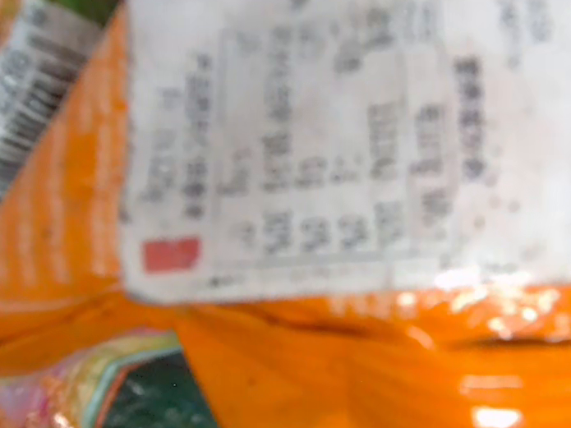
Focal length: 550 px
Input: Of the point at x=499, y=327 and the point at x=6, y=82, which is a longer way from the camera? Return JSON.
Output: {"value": "point at x=6, y=82"}
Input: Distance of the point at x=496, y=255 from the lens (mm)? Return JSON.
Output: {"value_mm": 42}
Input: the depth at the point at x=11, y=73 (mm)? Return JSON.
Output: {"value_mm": 65}
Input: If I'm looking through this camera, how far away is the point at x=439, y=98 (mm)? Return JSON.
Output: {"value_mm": 44}
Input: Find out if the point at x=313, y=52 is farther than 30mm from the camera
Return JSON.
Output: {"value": true}
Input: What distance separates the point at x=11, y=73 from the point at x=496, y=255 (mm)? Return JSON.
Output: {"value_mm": 55}
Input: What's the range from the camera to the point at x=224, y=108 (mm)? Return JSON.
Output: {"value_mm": 48}
